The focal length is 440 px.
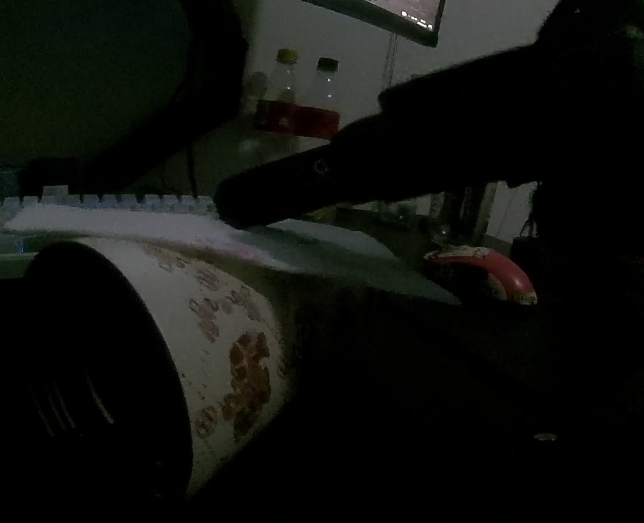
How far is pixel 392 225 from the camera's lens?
64.7 centimetres

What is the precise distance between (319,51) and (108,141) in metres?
0.35

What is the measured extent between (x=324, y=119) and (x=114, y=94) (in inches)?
11.65

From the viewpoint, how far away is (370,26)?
65.6 centimetres

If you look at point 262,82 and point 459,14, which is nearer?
point 262,82

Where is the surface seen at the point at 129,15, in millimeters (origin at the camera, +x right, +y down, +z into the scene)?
(-244, -325, 455)

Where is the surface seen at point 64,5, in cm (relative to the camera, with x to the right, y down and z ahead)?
(-32.0, -33.3, 40.4)

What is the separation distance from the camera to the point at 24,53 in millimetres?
400

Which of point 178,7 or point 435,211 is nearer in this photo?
point 178,7

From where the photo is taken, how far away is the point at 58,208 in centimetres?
32.1

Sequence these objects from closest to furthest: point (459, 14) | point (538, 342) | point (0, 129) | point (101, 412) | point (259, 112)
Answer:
point (101, 412)
point (538, 342)
point (0, 129)
point (259, 112)
point (459, 14)

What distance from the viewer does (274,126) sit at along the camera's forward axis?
1.901 feet

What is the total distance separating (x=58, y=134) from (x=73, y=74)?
81 mm

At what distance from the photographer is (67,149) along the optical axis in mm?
478

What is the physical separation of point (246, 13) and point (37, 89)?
0.31 metres

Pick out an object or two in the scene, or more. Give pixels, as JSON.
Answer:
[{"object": "container", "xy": [224, 345]}, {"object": "desk", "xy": [435, 358]}, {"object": "white tissue", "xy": [130, 226]}]

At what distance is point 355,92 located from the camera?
689 mm

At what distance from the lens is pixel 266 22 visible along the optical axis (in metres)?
0.57
